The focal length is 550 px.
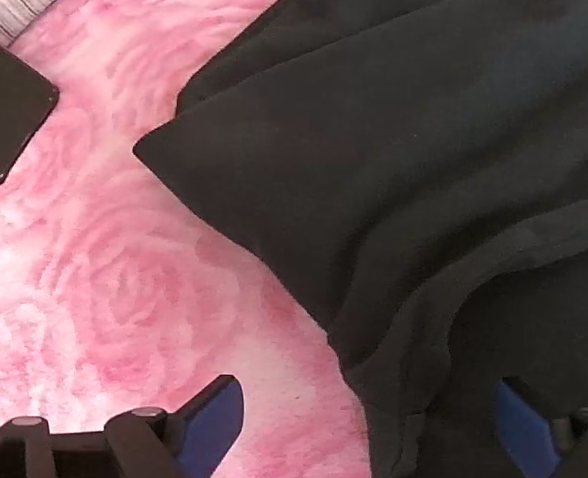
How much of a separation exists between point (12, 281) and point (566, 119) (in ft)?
0.925

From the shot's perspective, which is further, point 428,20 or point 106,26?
point 106,26

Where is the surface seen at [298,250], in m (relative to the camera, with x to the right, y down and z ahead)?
(0.001, 0.004, 0.201)

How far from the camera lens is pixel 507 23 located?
0.658 ft

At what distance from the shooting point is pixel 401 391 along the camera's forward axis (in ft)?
0.551

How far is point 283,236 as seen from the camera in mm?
204

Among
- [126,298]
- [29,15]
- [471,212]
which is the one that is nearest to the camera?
[471,212]

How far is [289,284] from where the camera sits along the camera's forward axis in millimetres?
205

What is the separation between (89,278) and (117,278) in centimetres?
1.9

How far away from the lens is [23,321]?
0.273m

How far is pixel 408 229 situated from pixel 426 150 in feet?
0.100

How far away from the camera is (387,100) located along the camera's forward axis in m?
0.206

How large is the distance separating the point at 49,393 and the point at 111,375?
0.041m

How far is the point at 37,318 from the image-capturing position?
0.270 metres

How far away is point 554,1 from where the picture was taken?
196 mm

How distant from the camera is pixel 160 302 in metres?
0.250

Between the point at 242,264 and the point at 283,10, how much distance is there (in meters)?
0.127

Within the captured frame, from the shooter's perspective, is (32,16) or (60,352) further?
(32,16)

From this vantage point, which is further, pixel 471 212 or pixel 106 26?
pixel 106 26

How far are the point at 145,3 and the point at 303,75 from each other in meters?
0.170

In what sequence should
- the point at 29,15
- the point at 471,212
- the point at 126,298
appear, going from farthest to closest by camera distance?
the point at 29,15
the point at 126,298
the point at 471,212

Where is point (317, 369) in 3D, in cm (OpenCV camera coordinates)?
(0.8, 5.0, 21.2)

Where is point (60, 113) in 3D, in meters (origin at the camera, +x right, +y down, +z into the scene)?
(-0.144, -0.077, 0.313)
